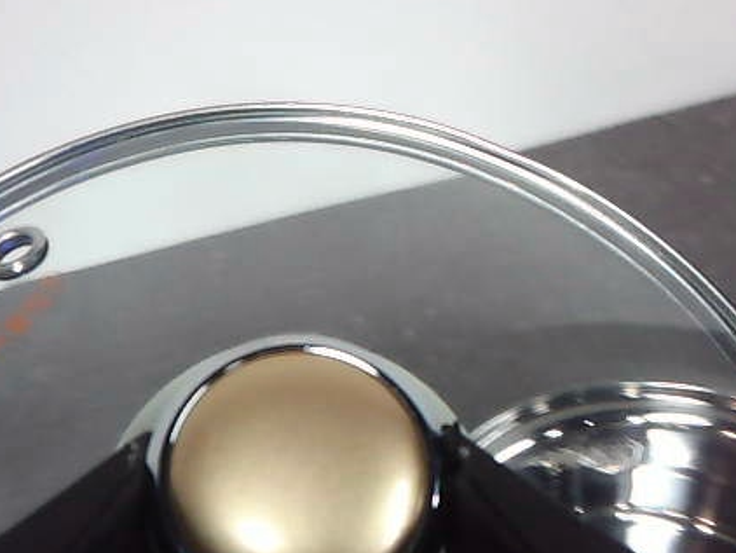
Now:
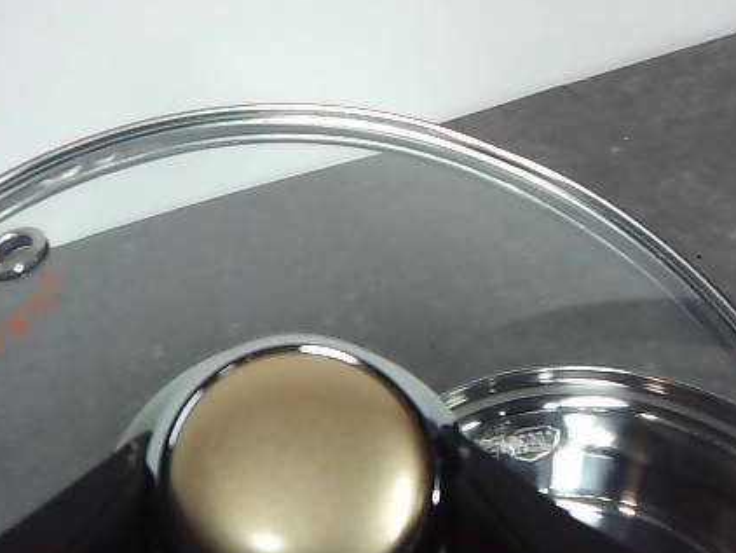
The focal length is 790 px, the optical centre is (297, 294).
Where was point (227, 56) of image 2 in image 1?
[323, 78]
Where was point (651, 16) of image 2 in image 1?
out of view
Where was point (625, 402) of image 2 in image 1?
[708, 420]
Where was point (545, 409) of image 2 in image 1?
[629, 422]
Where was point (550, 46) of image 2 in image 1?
[642, 76]
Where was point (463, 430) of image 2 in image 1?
[547, 432]
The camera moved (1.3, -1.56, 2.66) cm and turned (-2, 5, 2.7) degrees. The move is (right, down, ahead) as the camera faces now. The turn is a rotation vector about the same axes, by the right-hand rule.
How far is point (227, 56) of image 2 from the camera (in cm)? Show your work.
In image 1: (323, 78)
Lens distortion: small
Without the rotation = (323, 78) rotated by (2, -5, -2.7) degrees = (243, 48)
Shift in x = 243 - 227 = 16 px
Pixels from centre = 243 - 297 = -54 px
Depth = (focal length × move right - pixels from centre × move ahead) / shift = (790 × 1.3 - (-54) × 2.66) / 16 = (1027 - (-143.64)) / 16 = 1170.64 / 16 = 73.2 cm
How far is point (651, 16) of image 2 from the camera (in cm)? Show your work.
In image 1: out of view, so can't triangulate
Depth by eye ≈ 82.6 cm
